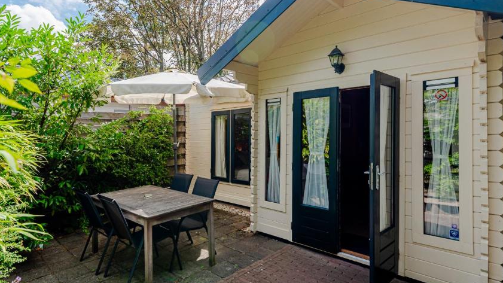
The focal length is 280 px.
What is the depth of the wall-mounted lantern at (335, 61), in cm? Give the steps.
Edges: (331, 50), (343, 71)
Actual size ~ 30.4 cm
Apparent size = sqrt((343 - 331)**2 + (71 - 50)**2) = 24 px
Distance from the camera = focal length * actual size / apparent size = 280 * 30.4 / 24 = 354.7 cm
